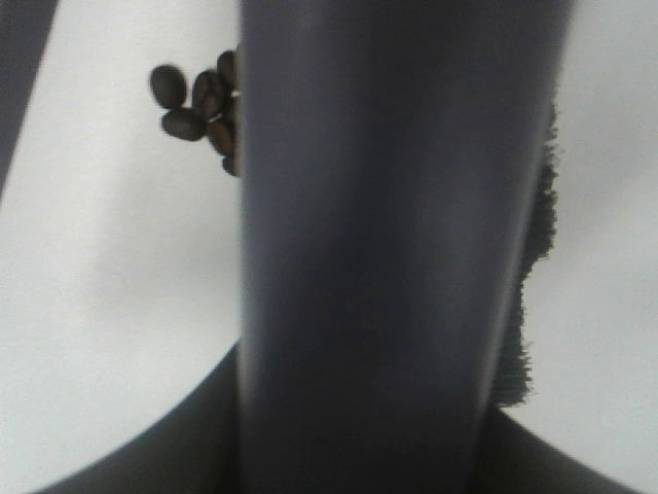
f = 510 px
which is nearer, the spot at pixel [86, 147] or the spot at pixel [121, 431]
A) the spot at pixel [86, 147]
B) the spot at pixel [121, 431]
A
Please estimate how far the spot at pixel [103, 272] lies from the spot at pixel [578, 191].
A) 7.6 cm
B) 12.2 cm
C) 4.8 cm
B
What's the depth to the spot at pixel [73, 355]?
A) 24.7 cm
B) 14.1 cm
B
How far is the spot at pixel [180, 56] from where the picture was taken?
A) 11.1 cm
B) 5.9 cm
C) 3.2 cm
A
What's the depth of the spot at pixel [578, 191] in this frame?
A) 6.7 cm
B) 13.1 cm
B
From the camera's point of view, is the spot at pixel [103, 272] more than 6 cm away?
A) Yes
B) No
A
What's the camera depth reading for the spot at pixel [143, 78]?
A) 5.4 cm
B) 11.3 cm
B
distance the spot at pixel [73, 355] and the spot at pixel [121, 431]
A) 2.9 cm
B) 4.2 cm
A
